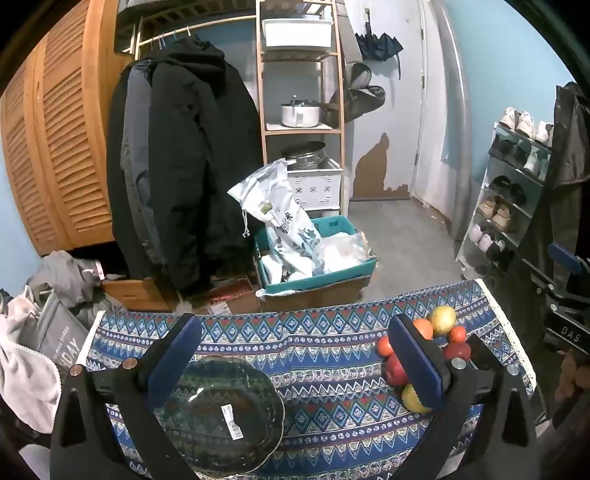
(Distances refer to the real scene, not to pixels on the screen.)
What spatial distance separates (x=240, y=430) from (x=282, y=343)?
204 mm

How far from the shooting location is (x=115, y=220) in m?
0.552

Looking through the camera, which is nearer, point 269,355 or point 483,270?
point 269,355

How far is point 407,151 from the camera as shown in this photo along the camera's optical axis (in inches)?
62.82

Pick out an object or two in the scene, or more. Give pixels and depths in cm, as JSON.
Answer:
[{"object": "white barcode sticker", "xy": [232, 421], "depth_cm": 31.6}]

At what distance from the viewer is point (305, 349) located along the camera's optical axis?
0.420 meters

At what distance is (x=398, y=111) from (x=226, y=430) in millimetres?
1995

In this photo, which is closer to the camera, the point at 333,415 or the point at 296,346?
the point at 333,415

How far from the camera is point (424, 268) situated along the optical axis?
114.6 cm

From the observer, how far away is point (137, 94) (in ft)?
1.343

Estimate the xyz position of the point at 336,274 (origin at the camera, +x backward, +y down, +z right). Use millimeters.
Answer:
(-648, 75, 124)

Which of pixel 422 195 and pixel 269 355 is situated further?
pixel 422 195

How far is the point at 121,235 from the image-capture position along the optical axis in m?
0.576

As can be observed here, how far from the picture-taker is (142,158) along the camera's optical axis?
1.546 ft

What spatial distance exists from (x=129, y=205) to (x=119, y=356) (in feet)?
1.375

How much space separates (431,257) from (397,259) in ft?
0.830

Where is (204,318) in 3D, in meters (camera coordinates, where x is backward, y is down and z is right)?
(-0.490, 0.164, -0.210)

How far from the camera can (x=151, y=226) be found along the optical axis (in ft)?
1.839
